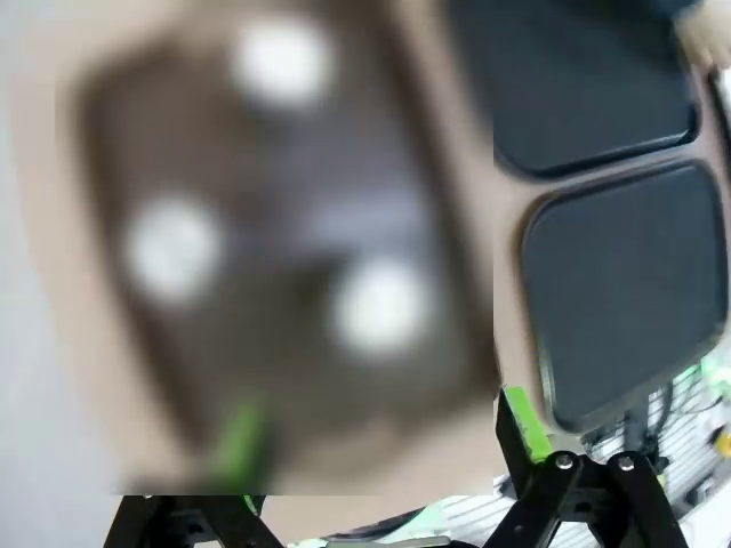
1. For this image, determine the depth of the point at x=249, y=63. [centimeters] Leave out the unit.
30.1
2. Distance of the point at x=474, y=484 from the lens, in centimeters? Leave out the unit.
39.4
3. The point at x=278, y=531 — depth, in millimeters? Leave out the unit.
373
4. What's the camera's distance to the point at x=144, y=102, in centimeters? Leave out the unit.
29.2
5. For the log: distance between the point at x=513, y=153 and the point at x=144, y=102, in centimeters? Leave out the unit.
32.6
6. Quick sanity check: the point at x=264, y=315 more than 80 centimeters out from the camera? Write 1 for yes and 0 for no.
0
